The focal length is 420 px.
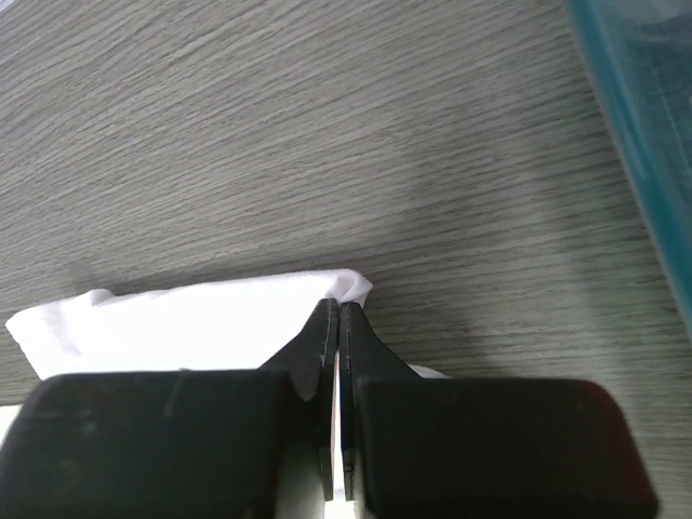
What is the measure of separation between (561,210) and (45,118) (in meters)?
0.244

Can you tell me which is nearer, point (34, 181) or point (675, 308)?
point (675, 308)

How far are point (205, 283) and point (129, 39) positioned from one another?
4.41 inches

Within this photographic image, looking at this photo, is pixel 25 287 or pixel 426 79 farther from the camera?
pixel 25 287

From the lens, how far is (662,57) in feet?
0.369

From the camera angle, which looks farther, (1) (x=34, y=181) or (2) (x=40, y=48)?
(1) (x=34, y=181)

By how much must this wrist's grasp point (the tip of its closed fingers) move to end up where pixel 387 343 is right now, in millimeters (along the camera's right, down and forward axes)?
(18, 15, 15)

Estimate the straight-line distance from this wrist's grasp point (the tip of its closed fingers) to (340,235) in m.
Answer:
0.030

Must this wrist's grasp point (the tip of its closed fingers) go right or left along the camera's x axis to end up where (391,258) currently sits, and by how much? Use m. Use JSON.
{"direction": "right", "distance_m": 0.019}

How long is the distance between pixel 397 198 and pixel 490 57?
0.052 meters

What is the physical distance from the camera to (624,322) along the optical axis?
129mm

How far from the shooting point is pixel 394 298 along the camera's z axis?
15.9 centimetres

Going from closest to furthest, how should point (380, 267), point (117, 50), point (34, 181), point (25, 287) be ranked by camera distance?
point (380, 267)
point (117, 50)
point (34, 181)
point (25, 287)

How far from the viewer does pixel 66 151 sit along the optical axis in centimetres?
21.5

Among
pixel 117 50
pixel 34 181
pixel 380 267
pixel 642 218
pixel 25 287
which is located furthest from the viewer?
pixel 25 287

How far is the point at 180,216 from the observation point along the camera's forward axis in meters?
0.193

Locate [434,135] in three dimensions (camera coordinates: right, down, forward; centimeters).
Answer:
(2.9, -4.1, 14.0)

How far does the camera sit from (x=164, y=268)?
0.669 feet

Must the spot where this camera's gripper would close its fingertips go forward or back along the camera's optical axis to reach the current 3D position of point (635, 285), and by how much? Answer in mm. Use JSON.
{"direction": "back", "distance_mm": 24}

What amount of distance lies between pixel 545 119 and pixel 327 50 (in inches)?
3.04

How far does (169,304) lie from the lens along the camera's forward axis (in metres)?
0.197

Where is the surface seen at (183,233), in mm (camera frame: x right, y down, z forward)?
(-76, -12, 194)

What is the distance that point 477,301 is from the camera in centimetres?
14.6

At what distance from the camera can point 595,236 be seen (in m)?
0.127

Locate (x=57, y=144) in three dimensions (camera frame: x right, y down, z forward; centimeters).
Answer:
(-15.0, -5.9, 21.6)

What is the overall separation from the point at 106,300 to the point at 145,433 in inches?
8.51

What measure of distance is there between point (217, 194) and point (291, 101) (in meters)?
0.052
